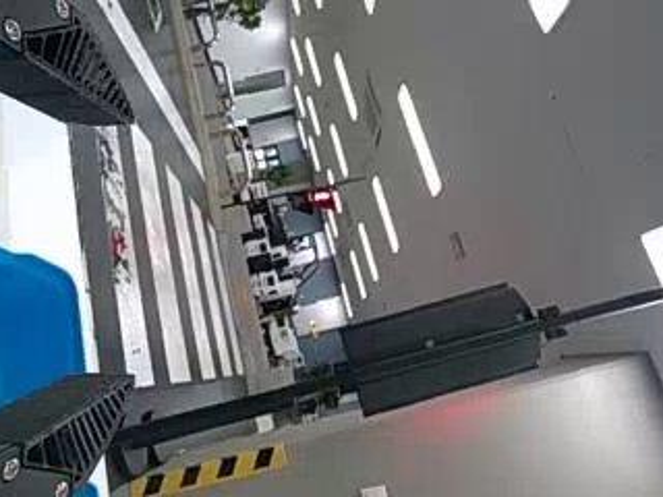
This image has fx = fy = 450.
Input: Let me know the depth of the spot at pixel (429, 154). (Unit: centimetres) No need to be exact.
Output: 474 cm
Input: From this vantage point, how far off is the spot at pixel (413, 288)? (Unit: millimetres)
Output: 6486 mm
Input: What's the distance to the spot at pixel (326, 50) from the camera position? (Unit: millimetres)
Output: 7483 mm
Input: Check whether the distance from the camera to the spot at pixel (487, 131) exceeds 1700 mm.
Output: yes
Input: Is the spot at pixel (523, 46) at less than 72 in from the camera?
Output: no
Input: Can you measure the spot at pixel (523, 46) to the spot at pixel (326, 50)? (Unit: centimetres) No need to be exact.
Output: 522 cm
